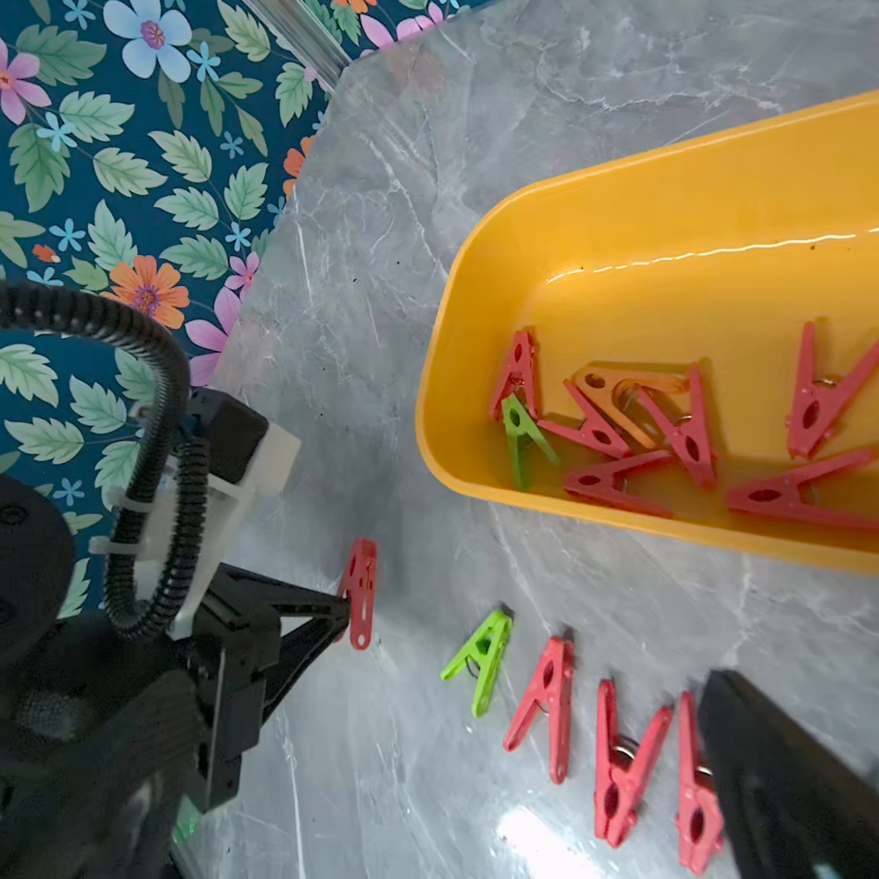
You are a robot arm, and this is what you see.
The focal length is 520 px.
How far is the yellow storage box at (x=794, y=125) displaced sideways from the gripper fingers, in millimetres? 143 mm to the right
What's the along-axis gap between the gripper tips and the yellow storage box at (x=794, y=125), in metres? 0.17 m
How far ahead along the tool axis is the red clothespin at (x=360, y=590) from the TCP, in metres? 0.15 m
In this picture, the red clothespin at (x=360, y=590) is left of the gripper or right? left
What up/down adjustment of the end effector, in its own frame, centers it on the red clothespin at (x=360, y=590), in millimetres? 124 mm down
